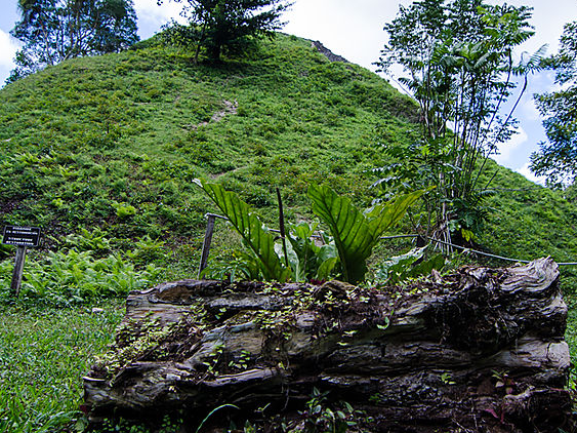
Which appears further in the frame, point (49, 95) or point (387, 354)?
point (49, 95)

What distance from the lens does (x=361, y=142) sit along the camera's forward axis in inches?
496

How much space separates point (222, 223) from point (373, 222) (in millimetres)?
6067

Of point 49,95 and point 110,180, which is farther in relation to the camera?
point 49,95

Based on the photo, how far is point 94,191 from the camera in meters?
8.30

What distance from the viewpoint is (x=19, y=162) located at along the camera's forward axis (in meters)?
8.75

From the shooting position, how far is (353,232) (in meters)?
2.44

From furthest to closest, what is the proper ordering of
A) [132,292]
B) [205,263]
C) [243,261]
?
[205,263] → [243,261] → [132,292]

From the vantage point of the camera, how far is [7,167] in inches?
334

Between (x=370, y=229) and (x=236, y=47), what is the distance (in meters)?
18.2

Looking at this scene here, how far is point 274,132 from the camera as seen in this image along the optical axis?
12838mm

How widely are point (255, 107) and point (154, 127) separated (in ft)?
14.0

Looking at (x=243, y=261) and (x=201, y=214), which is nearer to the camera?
(x=243, y=261)

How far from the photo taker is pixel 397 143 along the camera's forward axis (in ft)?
40.3

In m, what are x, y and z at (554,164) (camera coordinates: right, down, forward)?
(8.00, -1.57, 11.38)

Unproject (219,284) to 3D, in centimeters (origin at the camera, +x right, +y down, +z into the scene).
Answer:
(-38, 38, 230)

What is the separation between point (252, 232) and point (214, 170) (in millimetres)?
7889

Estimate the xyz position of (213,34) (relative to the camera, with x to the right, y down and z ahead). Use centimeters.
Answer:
(-339, -836, 1769)

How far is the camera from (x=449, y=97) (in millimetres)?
6658

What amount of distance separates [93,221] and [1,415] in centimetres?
615

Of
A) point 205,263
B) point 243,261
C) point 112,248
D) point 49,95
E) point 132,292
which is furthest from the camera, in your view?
point 49,95

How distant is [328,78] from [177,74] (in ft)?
22.9

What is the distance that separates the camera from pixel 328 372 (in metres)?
1.91
